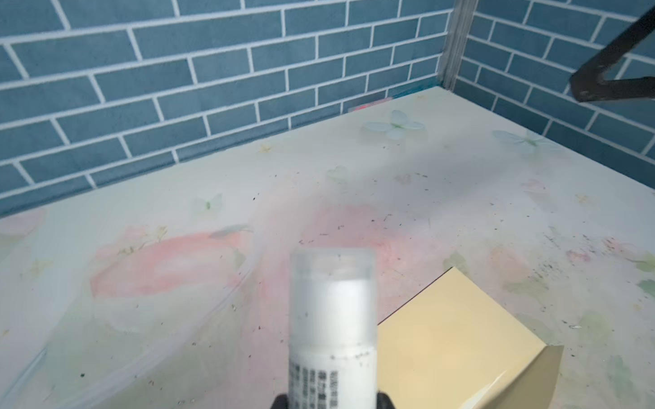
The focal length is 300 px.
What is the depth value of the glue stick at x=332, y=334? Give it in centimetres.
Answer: 7 cm or so.
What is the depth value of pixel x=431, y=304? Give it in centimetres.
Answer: 31 cm or so.
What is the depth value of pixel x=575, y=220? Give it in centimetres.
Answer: 41 cm or so.
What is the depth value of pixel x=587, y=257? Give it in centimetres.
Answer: 36 cm or so.
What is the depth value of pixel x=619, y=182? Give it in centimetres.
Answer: 48 cm or so.
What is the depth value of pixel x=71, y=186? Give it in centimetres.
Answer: 46 cm or so.
